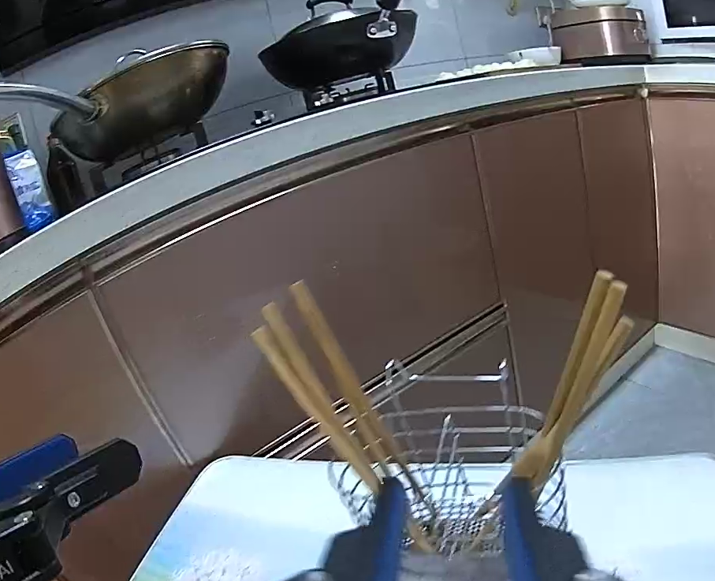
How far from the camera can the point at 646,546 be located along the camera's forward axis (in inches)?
11.29

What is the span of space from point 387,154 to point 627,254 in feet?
2.29

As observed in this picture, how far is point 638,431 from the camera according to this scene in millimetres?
945

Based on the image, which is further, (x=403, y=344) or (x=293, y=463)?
(x=403, y=344)

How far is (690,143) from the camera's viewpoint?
2.924 ft

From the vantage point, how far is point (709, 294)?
0.99 metres

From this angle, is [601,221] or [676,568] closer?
[676,568]

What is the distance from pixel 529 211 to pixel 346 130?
0.38 meters

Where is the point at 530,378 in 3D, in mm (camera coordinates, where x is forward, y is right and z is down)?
(887, 336, 169)

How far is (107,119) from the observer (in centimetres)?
61.4

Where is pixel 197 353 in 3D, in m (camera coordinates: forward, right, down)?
(0.557, -0.194, 0.069)

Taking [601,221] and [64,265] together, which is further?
[601,221]

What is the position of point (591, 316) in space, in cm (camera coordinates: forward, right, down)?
(22.0, 11.6, 1.1)

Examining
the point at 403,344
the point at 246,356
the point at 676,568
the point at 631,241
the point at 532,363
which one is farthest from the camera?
the point at 631,241

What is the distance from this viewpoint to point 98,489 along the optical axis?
0.15 meters

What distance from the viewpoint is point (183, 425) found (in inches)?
21.96

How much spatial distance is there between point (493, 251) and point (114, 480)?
709 mm

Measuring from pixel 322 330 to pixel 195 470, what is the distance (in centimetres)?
37.9

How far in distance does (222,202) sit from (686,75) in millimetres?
991

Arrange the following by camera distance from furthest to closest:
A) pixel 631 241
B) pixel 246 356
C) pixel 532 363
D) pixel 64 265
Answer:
1. pixel 631 241
2. pixel 532 363
3. pixel 246 356
4. pixel 64 265

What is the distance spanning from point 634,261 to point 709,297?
23.8 centimetres

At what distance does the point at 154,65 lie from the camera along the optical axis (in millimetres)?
599

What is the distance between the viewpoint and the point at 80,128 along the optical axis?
0.62 m
